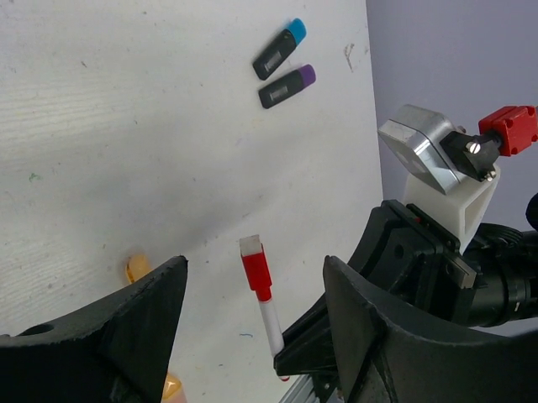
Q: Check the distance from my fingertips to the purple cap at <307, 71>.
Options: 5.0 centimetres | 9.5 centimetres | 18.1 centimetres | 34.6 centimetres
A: 34.6 centimetres
